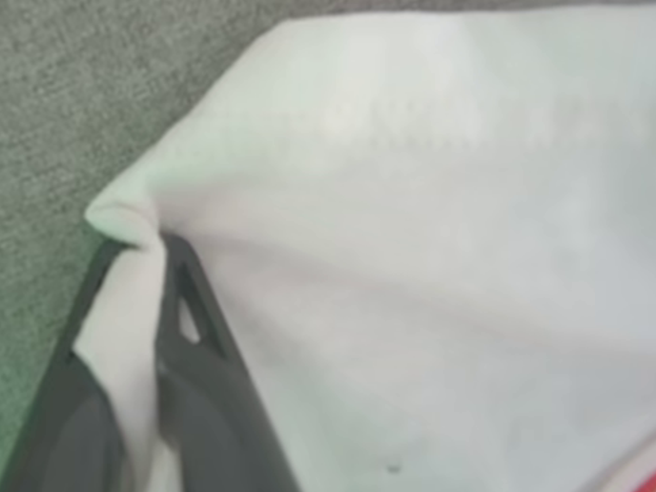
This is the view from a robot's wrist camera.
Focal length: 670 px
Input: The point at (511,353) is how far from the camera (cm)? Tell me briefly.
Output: Roughly 11.5 cm.
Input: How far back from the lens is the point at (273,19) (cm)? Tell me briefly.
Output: Estimated at 9.7 cm.
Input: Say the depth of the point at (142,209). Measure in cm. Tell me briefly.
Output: Looks like 9.1 cm.
